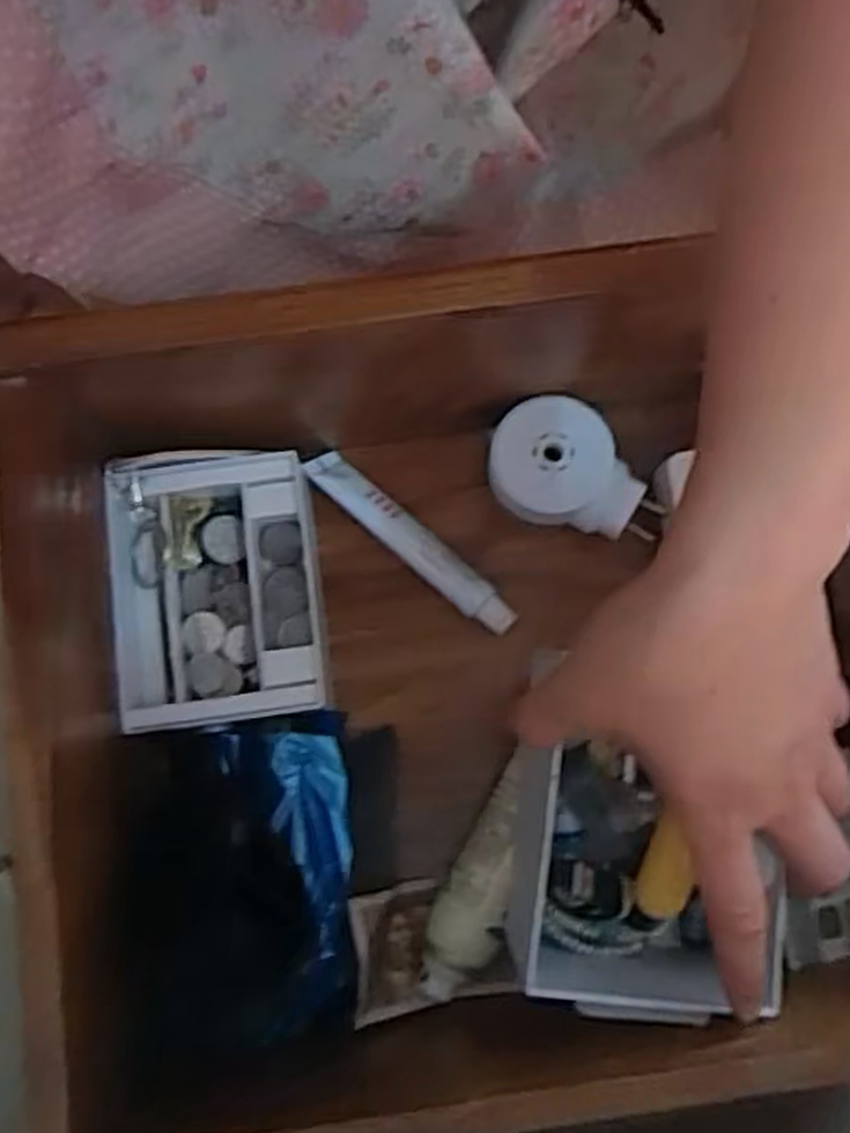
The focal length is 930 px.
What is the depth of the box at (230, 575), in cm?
42.4
